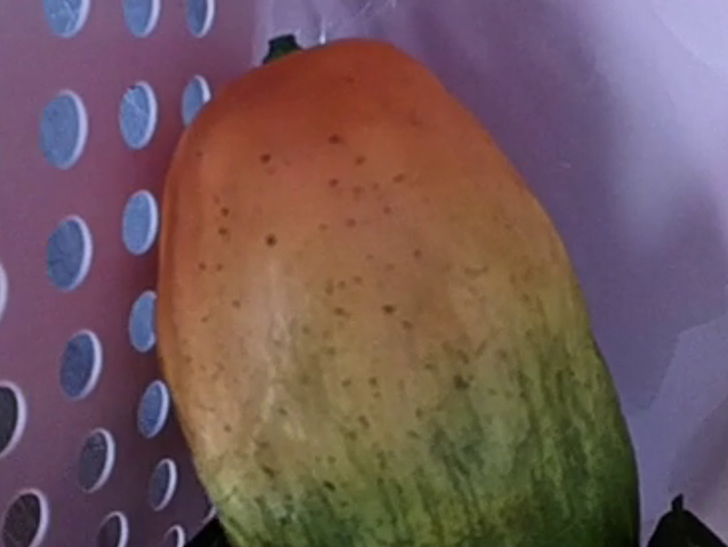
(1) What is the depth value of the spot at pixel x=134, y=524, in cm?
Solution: 9.7 cm
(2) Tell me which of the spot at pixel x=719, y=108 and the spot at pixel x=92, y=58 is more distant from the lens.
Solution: The spot at pixel x=719, y=108
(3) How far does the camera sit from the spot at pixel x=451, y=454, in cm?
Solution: 7.3 cm
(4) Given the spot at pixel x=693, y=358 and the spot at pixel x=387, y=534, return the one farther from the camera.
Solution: The spot at pixel x=693, y=358
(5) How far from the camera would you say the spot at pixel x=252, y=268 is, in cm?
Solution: 7.2 cm
